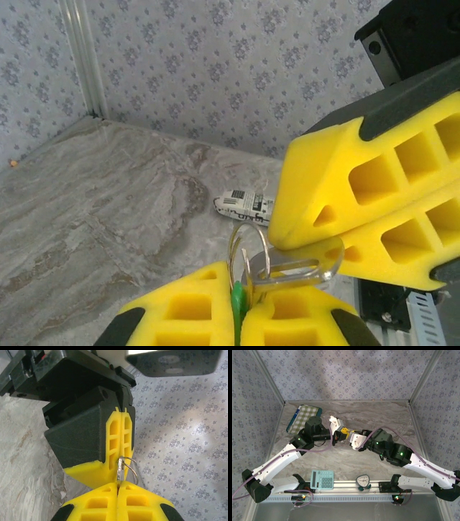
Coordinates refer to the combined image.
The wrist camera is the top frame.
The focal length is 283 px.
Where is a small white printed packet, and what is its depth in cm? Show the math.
Pixel: (244, 204)
Opposite edges: (239, 220), (246, 191)
Apparent size = √((246 - 239)² + (220 - 191)²) = 30 px
Real size ≈ 5.9 cm
Depth = focal length · real size / apparent size = 283 · 5.9 / 30 = 55.7 cm
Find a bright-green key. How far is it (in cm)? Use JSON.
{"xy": [237, 305], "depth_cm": 6.5}
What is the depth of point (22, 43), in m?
0.593
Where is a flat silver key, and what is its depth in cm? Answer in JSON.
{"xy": [305, 270], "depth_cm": 6.6}
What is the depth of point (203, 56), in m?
0.674
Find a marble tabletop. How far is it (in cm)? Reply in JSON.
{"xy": [107, 216], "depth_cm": 52.3}
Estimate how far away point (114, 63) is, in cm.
74.9
